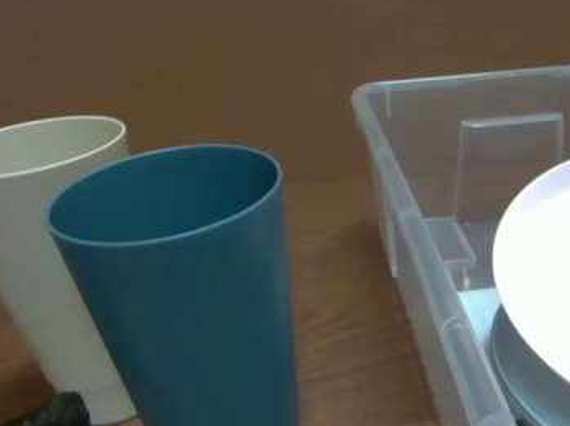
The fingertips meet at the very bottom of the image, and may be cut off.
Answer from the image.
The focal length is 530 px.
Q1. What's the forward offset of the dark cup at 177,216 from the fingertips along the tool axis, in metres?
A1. Still 0.161 metres.

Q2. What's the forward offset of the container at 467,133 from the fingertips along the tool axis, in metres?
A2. Still 0.380 metres.

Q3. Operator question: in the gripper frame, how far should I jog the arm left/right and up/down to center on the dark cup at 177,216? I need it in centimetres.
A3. You'd move 8.5 centimetres left and 3.2 centimetres down.

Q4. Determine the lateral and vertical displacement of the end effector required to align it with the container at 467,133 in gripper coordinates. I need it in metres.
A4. You'd move 0.097 metres right and 0.052 metres down.

